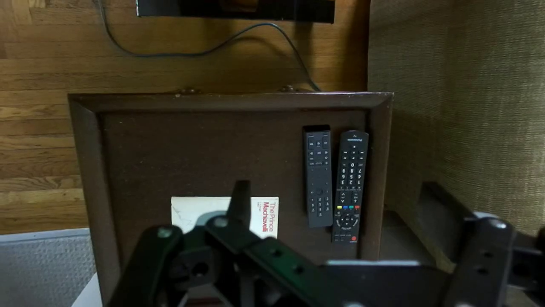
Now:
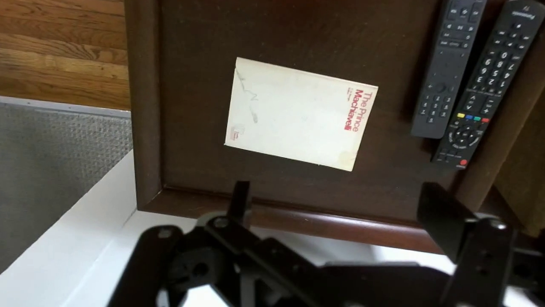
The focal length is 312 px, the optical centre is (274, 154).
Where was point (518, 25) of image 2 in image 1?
[354, 146]
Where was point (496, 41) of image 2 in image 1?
[344, 157]
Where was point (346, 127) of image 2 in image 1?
[264, 229]
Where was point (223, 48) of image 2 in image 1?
[160, 192]
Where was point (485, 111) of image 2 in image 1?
[355, 201]
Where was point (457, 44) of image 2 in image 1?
[320, 162]
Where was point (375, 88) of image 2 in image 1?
[276, 198]
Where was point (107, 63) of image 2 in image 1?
[69, 188]
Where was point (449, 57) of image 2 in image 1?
[318, 171]
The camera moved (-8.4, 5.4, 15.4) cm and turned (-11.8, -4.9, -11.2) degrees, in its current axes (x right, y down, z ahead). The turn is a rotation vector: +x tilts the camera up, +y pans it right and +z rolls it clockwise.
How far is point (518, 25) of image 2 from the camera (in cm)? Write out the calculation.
Match in image 1: (354, 146)
Lens distortion: small
Without the rotation = (354, 146) rotated by (11.8, 4.9, 11.2) degrees = (392, 99)
Disparity in x = 392 − 518 = -126 px
Pixels from centre = 392 − 274 = 118 px
Depth = (focal length × move right − pixels from centre × move ahead) / disparity = (312 × (-8.4) − 118 × 15.4) / (-126) = (-2620.8 − 1817.2) / (-126) = -4438 / (-126) = 35.2 cm
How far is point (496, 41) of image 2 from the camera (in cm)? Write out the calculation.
Match in image 1: (344, 157)
Lens distortion: small
Without the rotation = (344, 157) rotated by (11.8, 4.9, 11.2) degrees = (378, 109)
Disparity in x = 378 − 496 = -118 px
Pixels from centre = 378 − 274 = 104 px
Depth = (focal length × move right − pixels from centre × move ahead) / disparity = (312 × (-8.4) − 104 × 15.4) / (-118) = (-2620.8 − 1601.6) / (-118) = -4222.4 / (-118) = 35.8 cm
